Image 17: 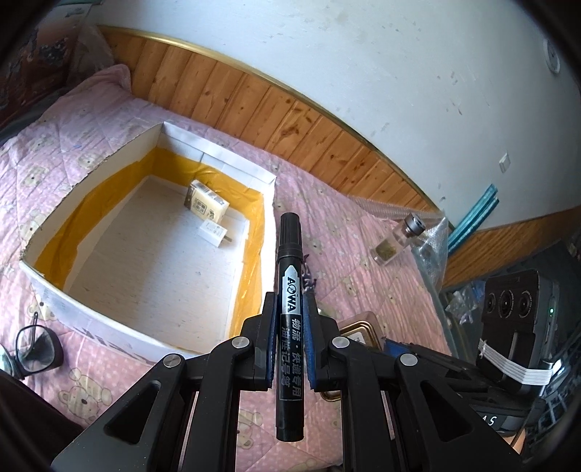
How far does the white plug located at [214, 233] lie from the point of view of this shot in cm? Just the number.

34.3

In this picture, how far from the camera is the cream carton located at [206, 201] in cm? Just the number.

34.2

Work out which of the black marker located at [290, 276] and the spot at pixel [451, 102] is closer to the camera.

black marker located at [290, 276]

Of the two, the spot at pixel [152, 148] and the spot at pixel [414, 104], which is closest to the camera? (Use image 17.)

spot at pixel [152, 148]

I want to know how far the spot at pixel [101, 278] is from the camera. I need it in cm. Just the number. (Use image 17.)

20.8

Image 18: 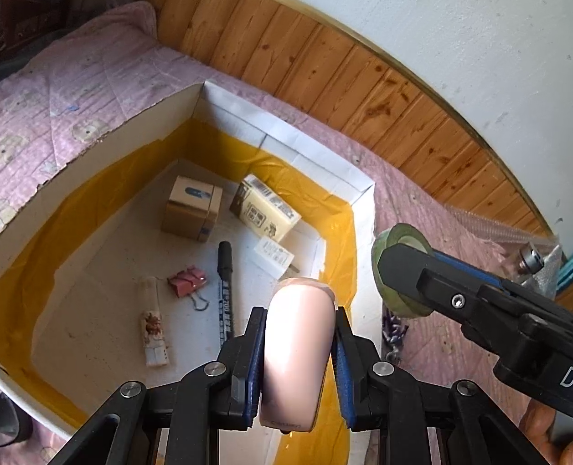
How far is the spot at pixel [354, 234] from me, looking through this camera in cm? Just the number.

28.3

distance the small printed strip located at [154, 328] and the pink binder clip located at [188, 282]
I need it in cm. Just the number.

5.4

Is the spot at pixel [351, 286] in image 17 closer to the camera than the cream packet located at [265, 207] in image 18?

no

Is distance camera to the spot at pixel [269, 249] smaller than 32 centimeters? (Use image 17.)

yes

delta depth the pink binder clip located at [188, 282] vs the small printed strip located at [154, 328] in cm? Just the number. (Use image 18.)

3.8

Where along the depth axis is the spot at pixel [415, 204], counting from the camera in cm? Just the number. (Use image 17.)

89.0

